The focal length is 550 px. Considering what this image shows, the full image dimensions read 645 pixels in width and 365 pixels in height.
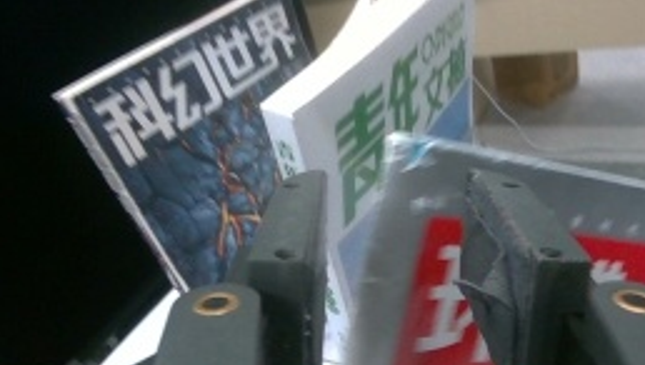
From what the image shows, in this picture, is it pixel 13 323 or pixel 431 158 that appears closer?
pixel 431 158

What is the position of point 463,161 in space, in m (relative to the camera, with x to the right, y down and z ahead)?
(0.032, -0.005, 0.122)

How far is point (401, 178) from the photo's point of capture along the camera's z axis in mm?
117

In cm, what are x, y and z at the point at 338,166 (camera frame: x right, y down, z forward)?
(0.8, -0.7, 24.3)

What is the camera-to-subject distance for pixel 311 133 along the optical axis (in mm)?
226

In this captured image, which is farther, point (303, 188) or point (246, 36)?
point (246, 36)

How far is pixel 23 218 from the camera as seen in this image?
126.4cm

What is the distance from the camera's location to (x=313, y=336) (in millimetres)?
77

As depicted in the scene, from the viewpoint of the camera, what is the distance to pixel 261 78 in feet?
1.392

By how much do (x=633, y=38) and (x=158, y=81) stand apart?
142.3cm

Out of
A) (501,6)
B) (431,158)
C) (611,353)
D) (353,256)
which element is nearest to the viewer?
(611,353)

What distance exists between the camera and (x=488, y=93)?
6.489 ft

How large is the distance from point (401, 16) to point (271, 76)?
0.176 m

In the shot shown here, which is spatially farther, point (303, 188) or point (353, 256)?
point (353, 256)

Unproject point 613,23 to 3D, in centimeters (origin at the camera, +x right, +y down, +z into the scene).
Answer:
(76.9, -41.9, 139.1)

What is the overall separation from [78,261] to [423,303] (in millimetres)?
1418

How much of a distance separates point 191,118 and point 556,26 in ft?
4.504

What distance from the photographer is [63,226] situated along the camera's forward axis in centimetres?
134.0

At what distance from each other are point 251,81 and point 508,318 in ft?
1.183

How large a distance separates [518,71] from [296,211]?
1978 mm

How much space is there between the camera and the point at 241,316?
0.225 ft

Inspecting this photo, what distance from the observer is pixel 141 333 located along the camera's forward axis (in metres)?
0.547

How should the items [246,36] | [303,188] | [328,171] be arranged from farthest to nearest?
[246,36], [328,171], [303,188]
